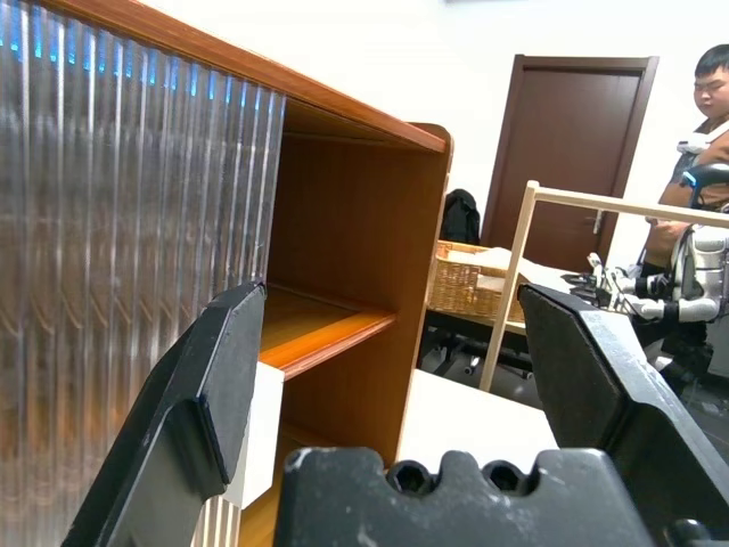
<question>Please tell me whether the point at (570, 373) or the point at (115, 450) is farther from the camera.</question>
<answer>the point at (570, 373)</answer>
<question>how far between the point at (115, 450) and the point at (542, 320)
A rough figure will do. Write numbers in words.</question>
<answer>eighty-four millimetres</answer>
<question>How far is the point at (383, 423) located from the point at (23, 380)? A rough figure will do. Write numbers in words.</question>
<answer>three hundred thirty-four millimetres</answer>
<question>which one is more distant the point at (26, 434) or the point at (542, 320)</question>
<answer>the point at (26, 434)</answer>
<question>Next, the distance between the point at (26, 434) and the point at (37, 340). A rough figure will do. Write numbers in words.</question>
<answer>thirty-five millimetres</answer>
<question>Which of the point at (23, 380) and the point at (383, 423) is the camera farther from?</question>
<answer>the point at (383, 423)</answer>
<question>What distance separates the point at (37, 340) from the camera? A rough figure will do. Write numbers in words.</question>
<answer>one hundred fifty-three millimetres</answer>
